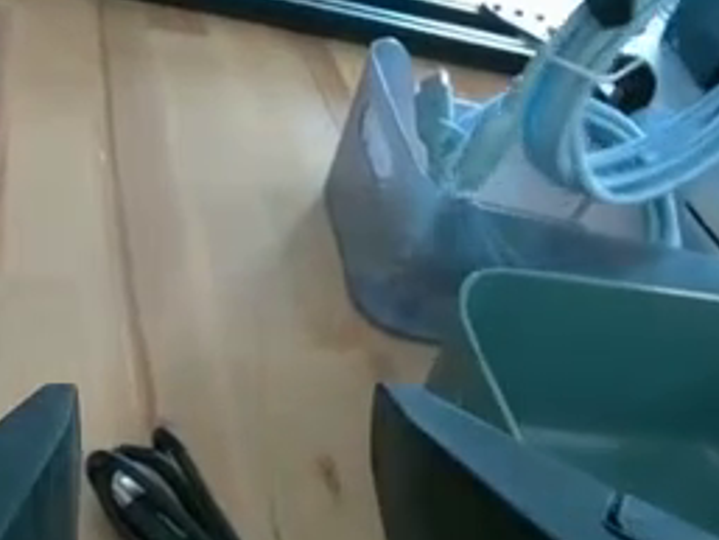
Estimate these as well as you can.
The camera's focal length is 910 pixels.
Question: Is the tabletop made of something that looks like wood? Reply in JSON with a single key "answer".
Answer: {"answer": "yes"}

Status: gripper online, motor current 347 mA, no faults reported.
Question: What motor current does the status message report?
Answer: The reported motor current is 347 mA.

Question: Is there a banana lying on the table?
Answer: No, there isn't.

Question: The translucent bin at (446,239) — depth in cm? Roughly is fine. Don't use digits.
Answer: forty-two centimetres

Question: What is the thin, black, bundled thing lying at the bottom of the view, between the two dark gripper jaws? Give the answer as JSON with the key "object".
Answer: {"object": "cable"}

